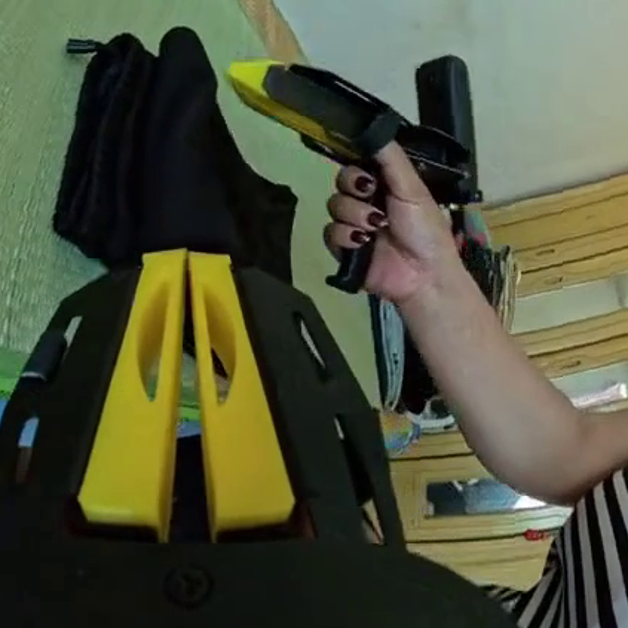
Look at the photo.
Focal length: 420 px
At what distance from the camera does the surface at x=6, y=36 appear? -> About 21.1 centimetres.
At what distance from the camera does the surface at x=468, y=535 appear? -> About 216.8 centimetres.
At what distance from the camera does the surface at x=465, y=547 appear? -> About 215.3 centimetres.
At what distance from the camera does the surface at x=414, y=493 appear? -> About 231.8 centimetres.
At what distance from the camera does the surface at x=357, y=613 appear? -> About 5.1 centimetres.
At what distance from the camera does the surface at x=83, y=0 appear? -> About 29.7 centimetres.
